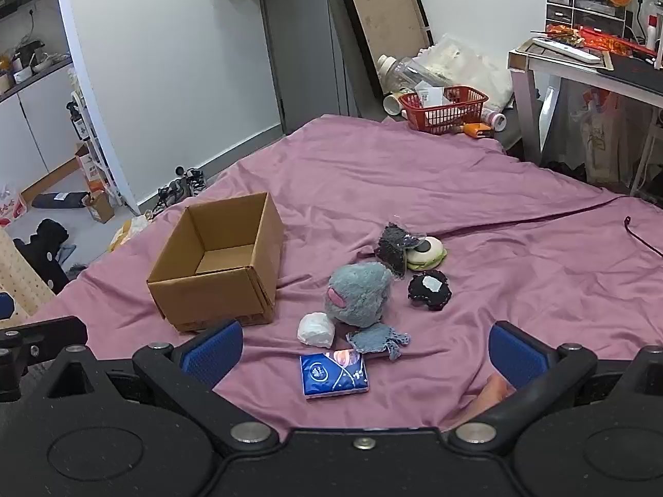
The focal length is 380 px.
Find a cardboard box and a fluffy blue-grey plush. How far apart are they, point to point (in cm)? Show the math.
Cardboard box: at (226, 286), depth ≈ 43.9 cm
Fluffy blue-grey plush: at (363, 284), depth ≈ 41.6 cm
Difference in the image plane ≈ 16.6 cm
Depth difference = 43.9 - 41.6 = 2.3 cm
Total distance = √(difference in the image plane² + depth difference²) = √(16.6² + 2.3²) = 16.8 cm
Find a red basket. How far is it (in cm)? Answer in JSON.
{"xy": [449, 115], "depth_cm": 88.6}
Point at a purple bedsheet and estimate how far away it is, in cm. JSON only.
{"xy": [569, 277], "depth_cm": 48.1}
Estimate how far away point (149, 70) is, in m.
1.333
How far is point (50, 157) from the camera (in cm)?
192.5
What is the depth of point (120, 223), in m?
1.527
